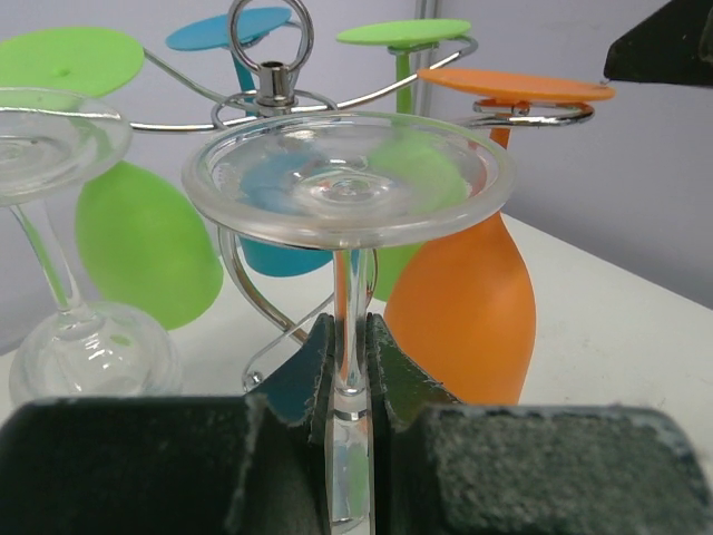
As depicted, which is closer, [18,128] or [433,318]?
[18,128]

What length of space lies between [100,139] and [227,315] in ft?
1.362

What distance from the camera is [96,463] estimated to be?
0.032 metres

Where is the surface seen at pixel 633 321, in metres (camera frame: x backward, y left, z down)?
(-0.540, -0.345, 0.062)

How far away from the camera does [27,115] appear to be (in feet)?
0.479

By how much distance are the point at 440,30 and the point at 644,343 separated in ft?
1.495

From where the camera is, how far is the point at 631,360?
49.2 cm

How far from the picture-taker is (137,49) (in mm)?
208

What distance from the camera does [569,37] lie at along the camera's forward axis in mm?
593

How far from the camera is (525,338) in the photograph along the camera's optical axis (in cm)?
20.0

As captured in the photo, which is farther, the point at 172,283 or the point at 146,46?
the point at 146,46

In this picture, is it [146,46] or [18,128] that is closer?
[18,128]

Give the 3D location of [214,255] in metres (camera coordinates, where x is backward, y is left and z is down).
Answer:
(-0.304, 0.099, -0.011)

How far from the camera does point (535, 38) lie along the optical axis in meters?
0.626

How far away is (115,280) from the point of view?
0.261 meters

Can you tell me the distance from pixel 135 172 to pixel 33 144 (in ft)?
0.366
